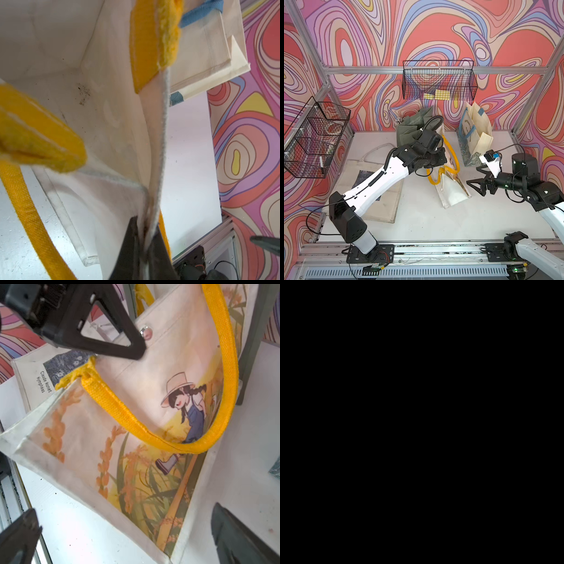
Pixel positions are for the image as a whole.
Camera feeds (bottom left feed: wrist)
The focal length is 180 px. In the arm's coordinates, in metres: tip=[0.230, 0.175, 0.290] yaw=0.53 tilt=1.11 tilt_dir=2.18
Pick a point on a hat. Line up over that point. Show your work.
Hat: pixel (179, 382)
Where the gripper would land: (155, 547)
Gap right in the picture ≈ 0.050 m
Gap up in the picture ≈ 0.143 m
Picture right, in the arm's axes = (cos(yaw), sin(yaw)) = (cos(0.53), sin(0.53)) = (0.863, 0.506)
Picture up, in the arm's axes = (-sin(yaw), cos(yaw)) = (-0.506, 0.863)
Move = gap right × picture right + gap up × picture up = 0.050 × (0.863, 0.506) + 0.143 × (-0.506, 0.863) = (-0.029, 0.149) m
New position = tip + move = (0.230, 0.175) + (-0.029, 0.149) = (0.201, 0.324) m
Length of the move = √((-0.029)² + 0.149²) = 0.152 m
Already lined up (within 0.02 m)? 0.152 ≥ 0.02, so no
